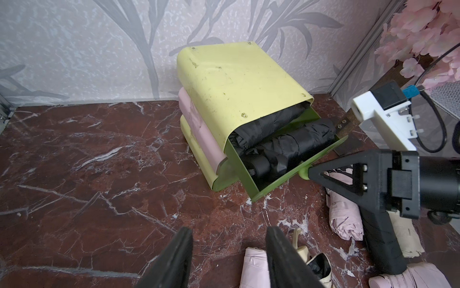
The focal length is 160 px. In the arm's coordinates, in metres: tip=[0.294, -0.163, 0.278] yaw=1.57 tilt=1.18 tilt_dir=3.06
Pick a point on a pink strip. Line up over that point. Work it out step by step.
Pink strip: pixel (196, 124)
Spot straight below the gripper: (202, 271)
Error right in the image ≈ -0.040 m
Error up in the image ≈ 0.213 m
Image right, in the arm's axes = (cos(yaw), sin(yaw)) = (cos(1.57), sin(1.57)) = (0.001, 1.000)
Image up, in the arm's axes = (-sin(yaw), cos(yaw)) = (-1.000, 0.001)
Move = error right · image right + error up · image up = -0.040 · (0.001, 1.000) + 0.213 · (-1.000, 0.001) = (-0.213, -0.040) m
Goal = tip + move = (0.294, -0.163) + (-0.213, -0.040) = (0.081, -0.203) m
Distance to move = √((-0.213)² + (-0.040)²) = 0.217 m
Lined up already (within 0.02 m)? 0.217 ≥ 0.02, so no
